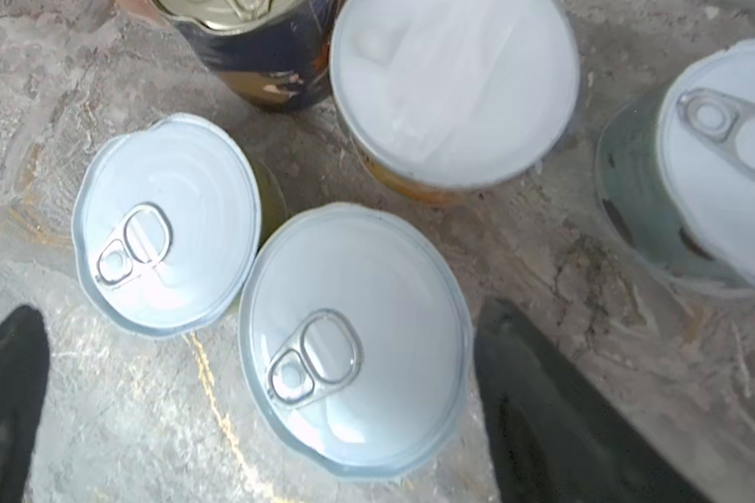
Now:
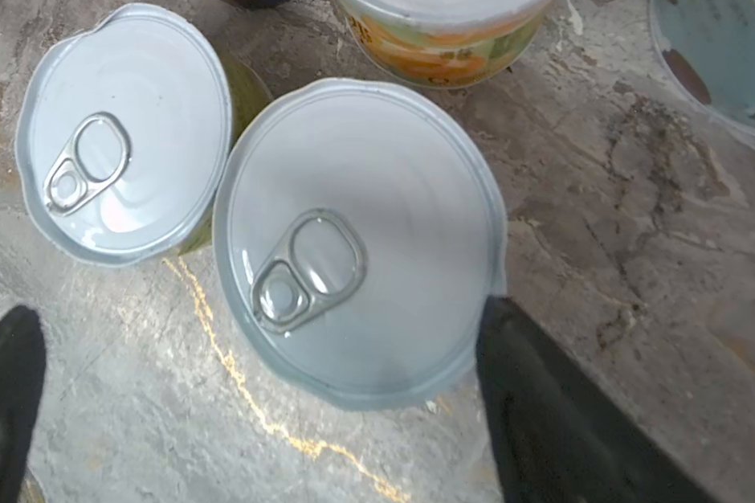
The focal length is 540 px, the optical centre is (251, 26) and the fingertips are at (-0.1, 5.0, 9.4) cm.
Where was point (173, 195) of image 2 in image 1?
[205, 282]
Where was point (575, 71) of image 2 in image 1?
[534, 205]
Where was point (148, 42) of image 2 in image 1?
[194, 148]
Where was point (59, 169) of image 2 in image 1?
[108, 247]
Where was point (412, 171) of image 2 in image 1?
[405, 290]
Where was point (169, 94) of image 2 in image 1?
[209, 196]
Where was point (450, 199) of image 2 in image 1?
[433, 318]
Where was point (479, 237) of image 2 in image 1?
[451, 350]
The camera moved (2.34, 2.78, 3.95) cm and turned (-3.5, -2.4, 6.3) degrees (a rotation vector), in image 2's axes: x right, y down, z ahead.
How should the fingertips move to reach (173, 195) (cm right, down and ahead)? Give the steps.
Match in image 1: (205, 282)
Lens distortion: small
With the camera's turn undone = (205, 282) rotated by (3.5, 2.4, -6.3) degrees = (254, 245)
Parallax in x = 254 - 173 = 81 px
Pixels from centre = 254 - 251 = 3 px
Depth = (focal length · move right - pixels from centre · move ahead) / parallax = (540 · 2.34 - 3 · 3.95) / 81 = (1263.6 - 11.85) / 81 = 1251.75 / 81 = 15.5 cm
Right of the camera ≈ -2.2 cm
Down from the camera ≈ 4.5 cm
Offset = (right, down, depth) - fingertips = (-2.2, 4.5, 15.5) - (-0.1, 5.0, 9.4) = (-2.1, -0.5, 6.1) cm
Between the fingers? no
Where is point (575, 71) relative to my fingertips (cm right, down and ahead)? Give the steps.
Match in image 1: (534, 205)
Lens distortion: small, but non-square pixels can throw off triangulation
Estimated depth ≈ 18.4 cm
Right of the camera = (x - centre x) · depth / focal length = (575 - 251) · 18.4 / 540 = 11.0 cm
Down from the camera = (y - centre y) · depth / focal length = (71 - 26) · 18.4 / 540 = 1.5 cm
Offset = (right, down, depth) - fingertips = (11.0, 1.5, 18.4) - (-0.1, 5.0, 9.4) = (11.1, -3.5, 9.0) cm
Between the fingers? no
